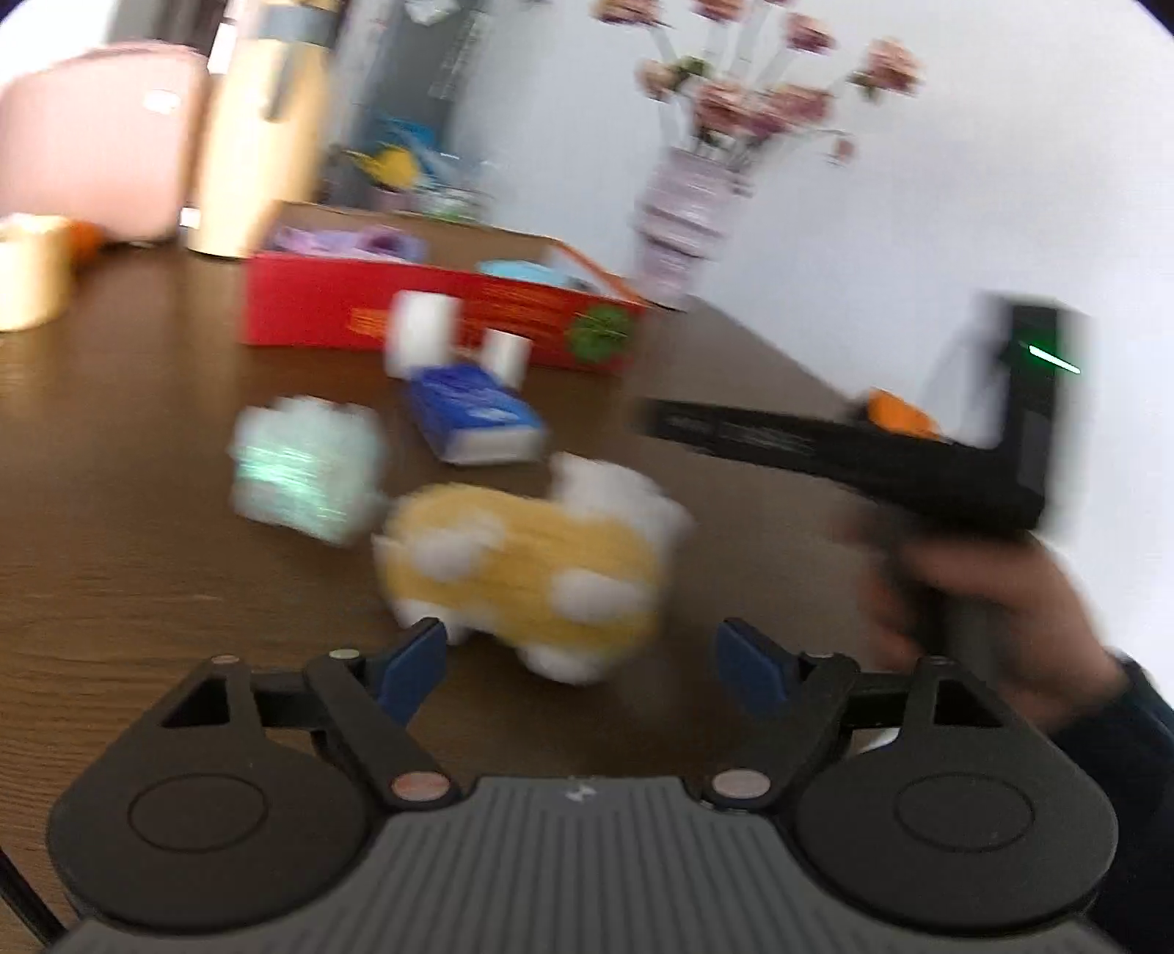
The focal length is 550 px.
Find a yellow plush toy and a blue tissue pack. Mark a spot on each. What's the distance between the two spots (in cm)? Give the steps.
Yellow plush toy: at (564, 577), depth ≈ 16.1 cm
Blue tissue pack: at (470, 422), depth ≈ 29.2 cm
Offset in the image plane ≈ 8.4 cm
Depth offset = 29.2 - 16.1 = 13.1 cm
Straight-line distance = √(offset in the image plane² + depth offset²) = √(8.4² + 13.1²) = 15.6 cm
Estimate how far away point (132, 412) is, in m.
0.237
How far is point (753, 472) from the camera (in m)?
0.419
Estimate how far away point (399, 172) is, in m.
2.256
